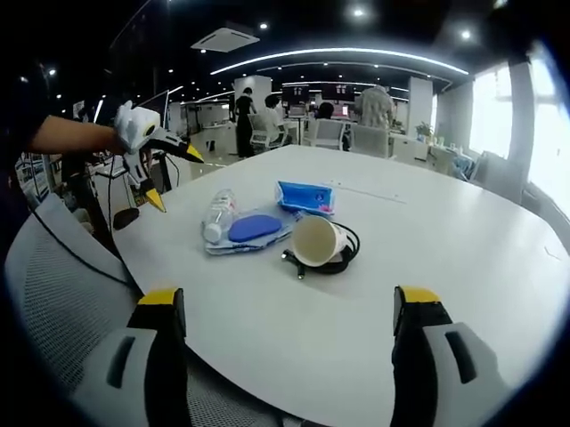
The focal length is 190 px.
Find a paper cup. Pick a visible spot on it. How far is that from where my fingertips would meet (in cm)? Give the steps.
Where the fingertips would meet: at (303, 286), depth ≈ 12.8 cm
Paper cup: at (317, 239), depth ≈ 25.9 cm
Forward = object depth - fingertip depth = 25.9 - 12.8 = 13.1 cm
Right of the fingertips ≈ 3.0 cm
Down from the fingertips ≈ -1.4 cm
Total distance = √(forward² + right² + down²) = √(13.1² + 3.0² + (-1.4)²) = 13.5 cm
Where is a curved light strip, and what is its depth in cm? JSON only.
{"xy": [276, 55], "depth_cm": 342.2}
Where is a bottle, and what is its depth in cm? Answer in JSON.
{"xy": [220, 213], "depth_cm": 35.0}
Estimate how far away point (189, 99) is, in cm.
452.9
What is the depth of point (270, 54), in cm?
341.9
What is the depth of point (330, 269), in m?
0.281
